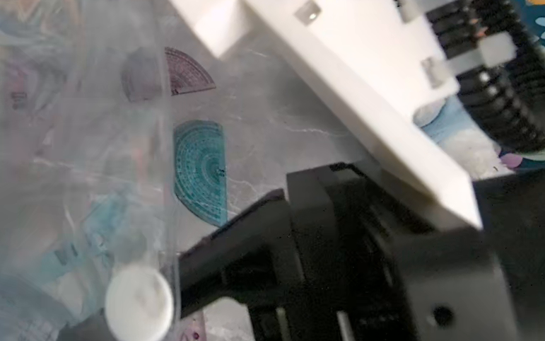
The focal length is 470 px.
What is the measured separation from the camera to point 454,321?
0.305 feet

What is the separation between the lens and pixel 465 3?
0.117 m

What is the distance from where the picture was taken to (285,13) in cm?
10.2

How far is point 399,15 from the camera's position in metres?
0.120

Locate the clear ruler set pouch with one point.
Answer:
(56,95)

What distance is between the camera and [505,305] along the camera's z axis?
0.093 m

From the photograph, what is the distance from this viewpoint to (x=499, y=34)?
0.405 ft

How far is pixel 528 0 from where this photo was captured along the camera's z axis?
571 mm

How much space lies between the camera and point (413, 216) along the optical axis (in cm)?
10.8
